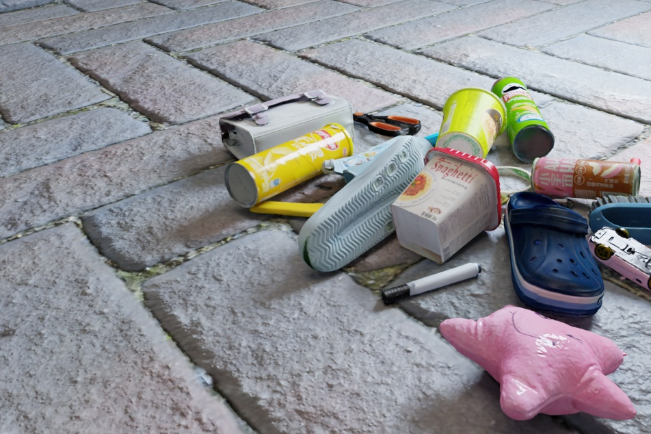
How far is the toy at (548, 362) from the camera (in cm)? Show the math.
Opposite edges: (440, 323), (635, 415)
Physical span across the view ≈ 20.9 cm
Apparent span = √((635 - 440)² + (415 - 323)²) = 216 px
Focal length ≈ 630 px
Distance from the camera = focal length · physical span / apparent span = 630 · 20.9 / 216 = 61.0 cm
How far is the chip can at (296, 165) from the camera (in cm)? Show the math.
Opposite edges: (227, 190), (352, 140)
Physical span across the view ≈ 20.9 cm
Apparent span = √((352 - 227)² + (190 - 140)²) = 135 px
Distance from the camera = focal length · physical span / apparent span = 630 · 20.9 / 135 = 97.5 cm
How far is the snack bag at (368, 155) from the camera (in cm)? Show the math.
Opposite edges: (324, 173), (438, 134)
Physical span across the view ≈ 19.2 cm
Apparent span = √((438 - 324)² + (173 - 134)²) = 120 px
Distance from the camera = focal length · physical span / apparent span = 630 · 19.2 / 120 = 100.8 cm
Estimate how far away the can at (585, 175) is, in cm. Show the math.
Opposite edges: (530, 177), (640, 178)
Physical span across the view ≈ 16.0 cm
Apparent span = √((640 - 530)² + (178 - 177)²) = 110 px
Distance from the camera = focal length · physical span / apparent span = 630 · 16.0 / 110 = 91.6 cm
